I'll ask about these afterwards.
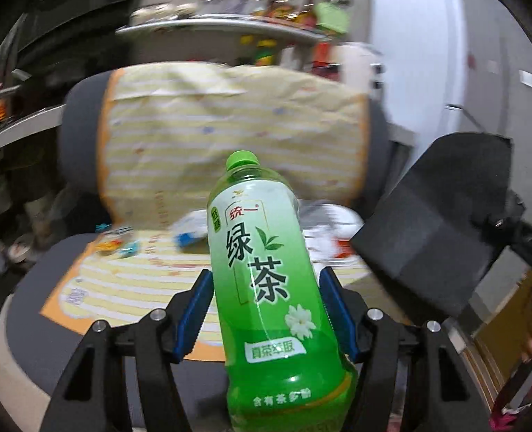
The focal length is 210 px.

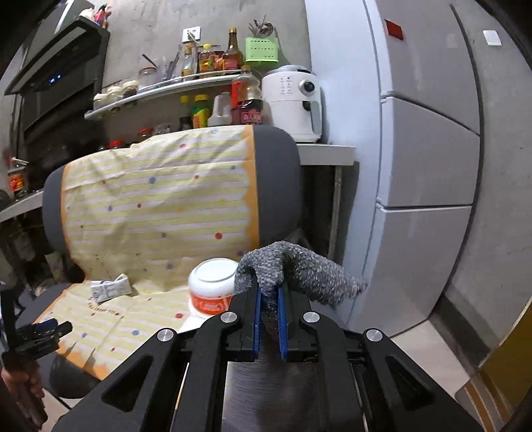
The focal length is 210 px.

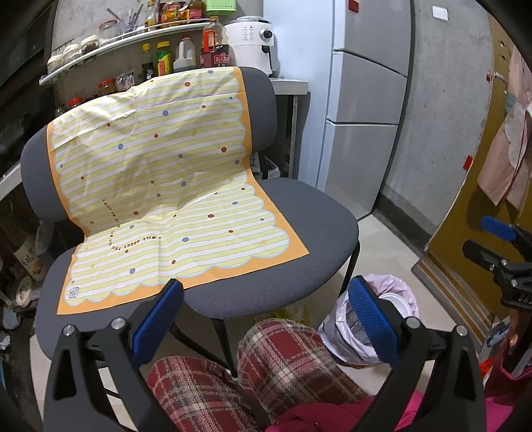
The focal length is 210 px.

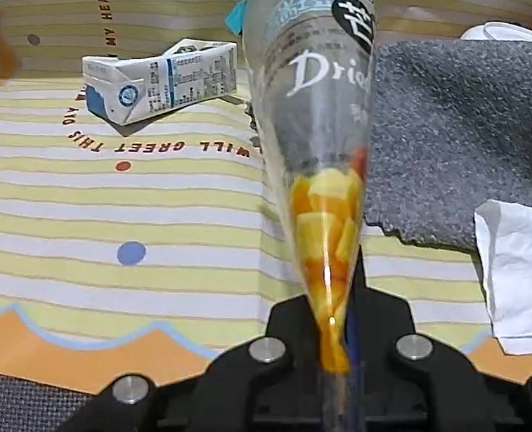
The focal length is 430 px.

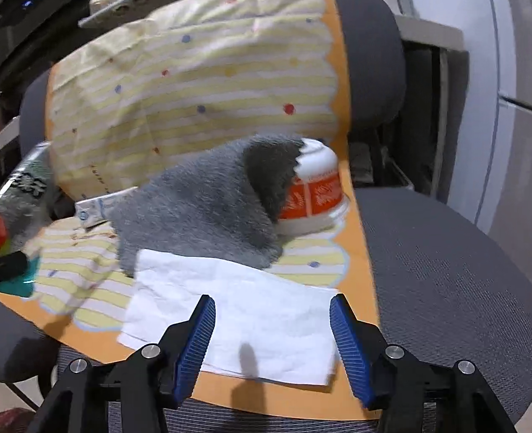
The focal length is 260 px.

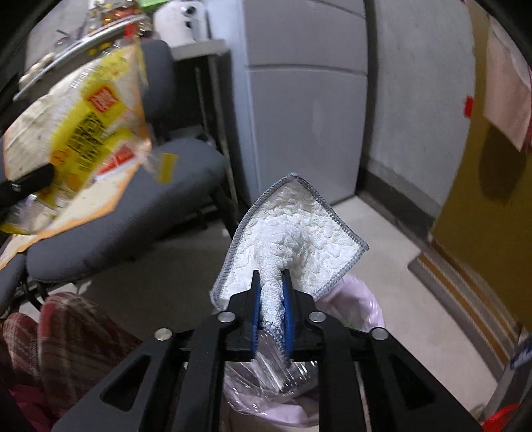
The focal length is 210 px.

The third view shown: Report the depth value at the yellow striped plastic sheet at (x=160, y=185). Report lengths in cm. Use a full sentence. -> The camera sees the yellow striped plastic sheet at (x=160, y=185) at a depth of 48.4cm.
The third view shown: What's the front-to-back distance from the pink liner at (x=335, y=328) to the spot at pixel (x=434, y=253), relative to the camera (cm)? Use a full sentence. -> The camera's distance to the spot at pixel (x=434, y=253) is greater than its distance to the pink liner at (x=335, y=328) by 34.2cm.
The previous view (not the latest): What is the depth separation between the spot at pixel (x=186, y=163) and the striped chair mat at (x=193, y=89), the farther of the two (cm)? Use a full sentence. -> The striped chair mat at (x=193, y=89) sits deeper in the scene than the spot at pixel (x=186, y=163), by 7.3cm.
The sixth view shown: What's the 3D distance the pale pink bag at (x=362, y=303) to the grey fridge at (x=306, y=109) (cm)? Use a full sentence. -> The pale pink bag at (x=362, y=303) and the grey fridge at (x=306, y=109) sit about 56.8cm from each other.
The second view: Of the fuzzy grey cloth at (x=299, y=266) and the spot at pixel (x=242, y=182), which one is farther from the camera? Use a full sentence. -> When the spot at pixel (x=242, y=182) and the fuzzy grey cloth at (x=299, y=266) are compared by camera distance, the farther is the spot at pixel (x=242, y=182).
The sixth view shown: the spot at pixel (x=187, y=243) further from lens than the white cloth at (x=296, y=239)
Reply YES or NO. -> YES.
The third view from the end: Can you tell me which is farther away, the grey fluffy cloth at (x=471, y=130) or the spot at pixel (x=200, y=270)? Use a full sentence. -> Given the grey fluffy cloth at (x=471, y=130) and the spot at pixel (x=200, y=270), the farther one from the lens is the grey fluffy cloth at (x=471, y=130).
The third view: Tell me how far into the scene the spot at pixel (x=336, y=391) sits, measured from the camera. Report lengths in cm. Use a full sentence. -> The distance between the lens and the spot at pixel (x=336, y=391) is 21.6cm.
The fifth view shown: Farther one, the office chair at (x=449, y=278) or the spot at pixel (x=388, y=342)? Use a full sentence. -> Seen from the camera, of the office chair at (x=449, y=278) and the spot at pixel (x=388, y=342) the further one is the office chair at (x=449, y=278).
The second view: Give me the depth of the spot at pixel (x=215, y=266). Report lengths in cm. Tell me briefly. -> The spot at pixel (x=215, y=266) sits 38.2cm from the camera.
